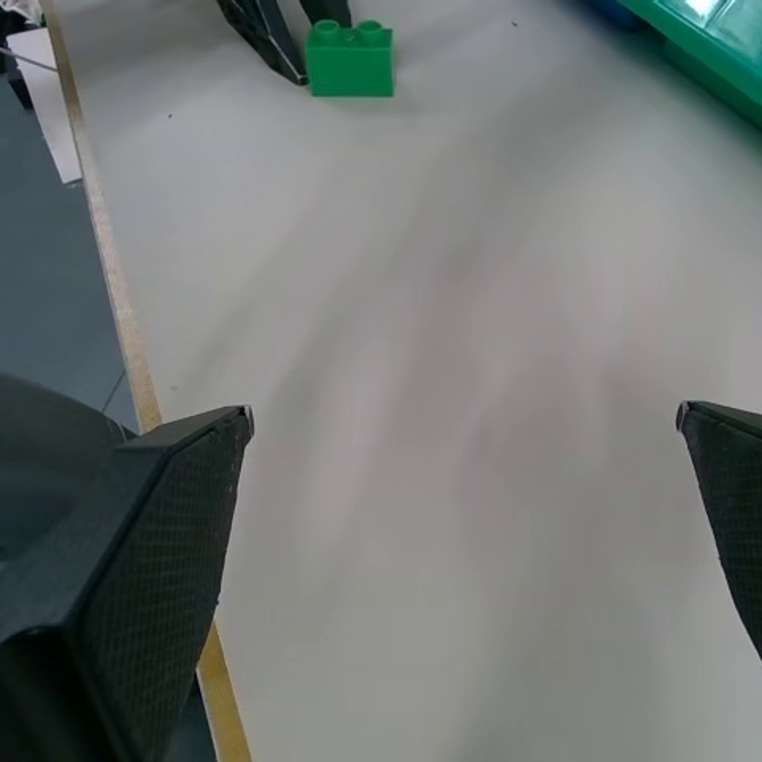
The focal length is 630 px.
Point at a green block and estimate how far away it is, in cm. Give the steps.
Location: (350, 62)
Edges: (307, 58), (392, 58)
Span in the image = 392 - 307 = 85 px
Physical span ≈ 3.1 cm
Distance from the camera = focal length * physical span / span in the image = 630 * 3.1 / 85 = 23.0 cm
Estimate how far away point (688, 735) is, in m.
0.115
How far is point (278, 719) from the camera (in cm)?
12.3
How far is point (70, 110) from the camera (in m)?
0.238
